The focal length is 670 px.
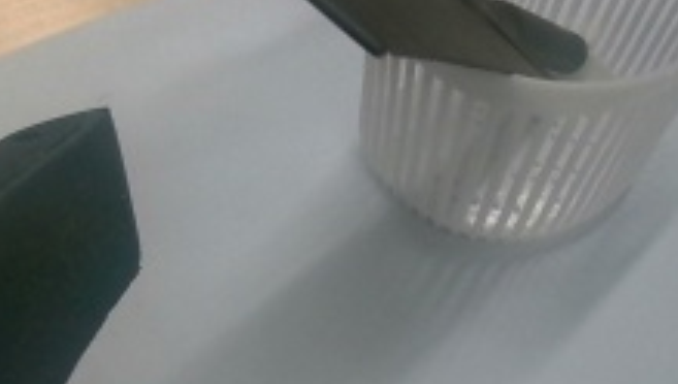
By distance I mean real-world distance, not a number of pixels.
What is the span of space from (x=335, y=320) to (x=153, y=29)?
0.527 feet

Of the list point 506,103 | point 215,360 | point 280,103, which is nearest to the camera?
point 506,103

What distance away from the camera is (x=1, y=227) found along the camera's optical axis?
6.7 cm

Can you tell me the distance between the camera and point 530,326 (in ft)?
0.761

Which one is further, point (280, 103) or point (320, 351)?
point (280, 103)

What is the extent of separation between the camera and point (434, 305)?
0.235 m

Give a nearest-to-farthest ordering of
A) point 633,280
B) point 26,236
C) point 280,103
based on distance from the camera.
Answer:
1. point 26,236
2. point 633,280
3. point 280,103

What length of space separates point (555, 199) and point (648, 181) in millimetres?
79

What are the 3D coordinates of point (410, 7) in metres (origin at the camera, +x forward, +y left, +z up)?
(0.149, -0.016, 0.041)

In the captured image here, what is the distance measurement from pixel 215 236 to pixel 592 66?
0.584 ft

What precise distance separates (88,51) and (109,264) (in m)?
0.238

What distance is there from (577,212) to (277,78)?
0.139 metres

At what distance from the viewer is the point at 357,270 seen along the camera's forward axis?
242 mm

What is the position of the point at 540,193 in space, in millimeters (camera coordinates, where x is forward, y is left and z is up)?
(217, -67, -1)

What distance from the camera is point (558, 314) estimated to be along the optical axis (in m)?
0.235

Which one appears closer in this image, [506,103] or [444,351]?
[506,103]

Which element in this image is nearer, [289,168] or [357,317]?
[357,317]

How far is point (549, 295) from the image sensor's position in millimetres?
239

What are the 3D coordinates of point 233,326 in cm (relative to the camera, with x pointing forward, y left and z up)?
(22.8, 3.4, -4.5)

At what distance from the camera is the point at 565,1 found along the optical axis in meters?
0.287

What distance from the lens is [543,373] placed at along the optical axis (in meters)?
0.222

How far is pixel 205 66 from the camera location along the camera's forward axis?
0.975ft

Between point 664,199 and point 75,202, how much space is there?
252 mm
